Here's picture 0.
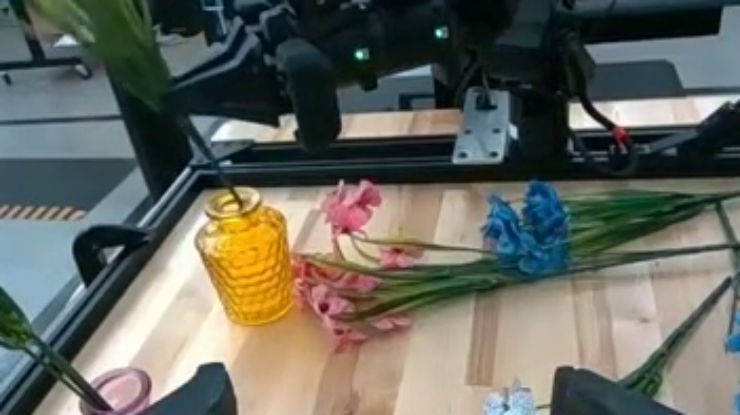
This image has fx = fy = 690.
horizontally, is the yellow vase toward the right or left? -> left
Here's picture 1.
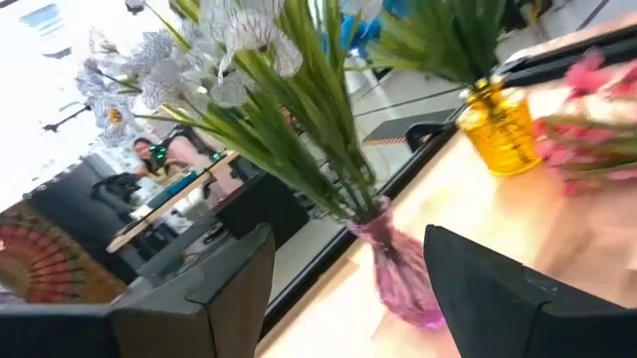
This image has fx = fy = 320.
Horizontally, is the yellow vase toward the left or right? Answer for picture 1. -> right
